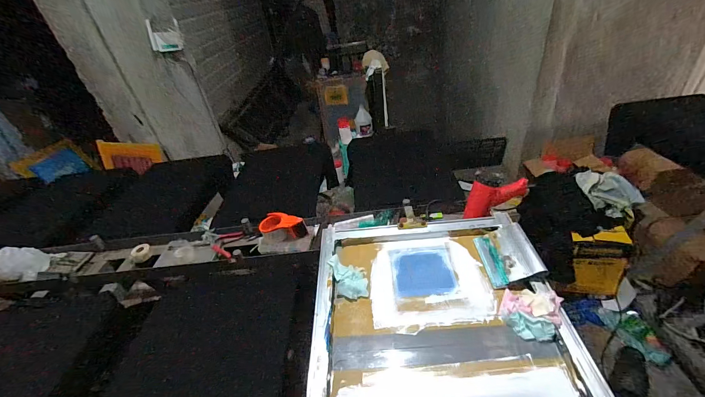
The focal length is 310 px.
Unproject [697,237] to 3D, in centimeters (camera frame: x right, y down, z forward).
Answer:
(153.4, 17.3, 136.2)

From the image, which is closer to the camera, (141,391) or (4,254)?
(141,391)

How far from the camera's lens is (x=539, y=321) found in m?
0.625

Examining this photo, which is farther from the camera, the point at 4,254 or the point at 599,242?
the point at 599,242

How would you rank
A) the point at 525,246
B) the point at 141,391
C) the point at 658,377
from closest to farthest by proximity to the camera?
the point at 141,391, the point at 525,246, the point at 658,377

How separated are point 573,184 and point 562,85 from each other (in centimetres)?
102.6

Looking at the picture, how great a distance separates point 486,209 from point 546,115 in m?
1.846

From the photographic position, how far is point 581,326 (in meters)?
1.540

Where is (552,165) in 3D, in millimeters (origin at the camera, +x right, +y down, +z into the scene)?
(1534, -255, 2351)

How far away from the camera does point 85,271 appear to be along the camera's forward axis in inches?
42.23

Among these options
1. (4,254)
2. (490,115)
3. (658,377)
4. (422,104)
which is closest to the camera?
(4,254)

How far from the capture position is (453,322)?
0.678 metres

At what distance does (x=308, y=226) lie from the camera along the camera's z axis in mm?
1002

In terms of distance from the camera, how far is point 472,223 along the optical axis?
34.30 inches

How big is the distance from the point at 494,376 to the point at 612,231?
4.391 ft

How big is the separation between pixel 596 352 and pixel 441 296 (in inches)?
51.96

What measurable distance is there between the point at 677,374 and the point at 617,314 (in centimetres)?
28.4

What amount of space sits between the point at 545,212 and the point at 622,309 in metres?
0.572

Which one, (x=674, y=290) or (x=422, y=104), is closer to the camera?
(x=674, y=290)

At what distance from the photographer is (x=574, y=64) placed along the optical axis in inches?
82.02

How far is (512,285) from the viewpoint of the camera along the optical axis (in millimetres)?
714

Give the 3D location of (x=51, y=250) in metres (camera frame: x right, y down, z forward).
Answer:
(-1.056, 0.182, 1.073)

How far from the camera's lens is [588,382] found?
544mm
